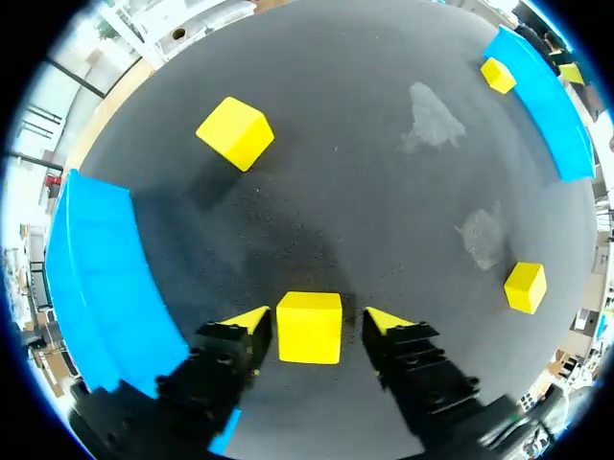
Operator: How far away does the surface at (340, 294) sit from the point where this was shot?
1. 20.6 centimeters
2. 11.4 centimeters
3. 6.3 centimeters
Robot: 2
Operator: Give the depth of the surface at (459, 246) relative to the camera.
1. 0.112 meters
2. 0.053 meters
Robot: 1
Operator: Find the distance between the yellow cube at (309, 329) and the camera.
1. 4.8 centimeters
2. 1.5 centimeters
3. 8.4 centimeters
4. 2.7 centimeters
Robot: 3
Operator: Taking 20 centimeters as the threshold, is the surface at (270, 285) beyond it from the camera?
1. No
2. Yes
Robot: 1
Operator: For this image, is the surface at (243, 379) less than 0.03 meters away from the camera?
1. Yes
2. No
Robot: 2
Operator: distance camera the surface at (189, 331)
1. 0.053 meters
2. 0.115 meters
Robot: 2
